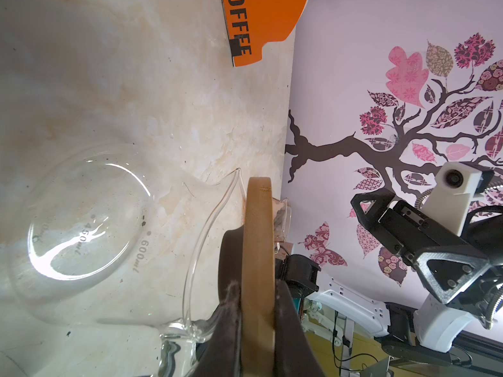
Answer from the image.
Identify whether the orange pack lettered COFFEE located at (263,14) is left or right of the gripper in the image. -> Right.
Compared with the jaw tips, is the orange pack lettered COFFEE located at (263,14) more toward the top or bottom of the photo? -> Top.
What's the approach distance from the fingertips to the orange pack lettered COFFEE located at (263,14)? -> 265 mm.
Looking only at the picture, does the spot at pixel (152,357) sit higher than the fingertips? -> No.
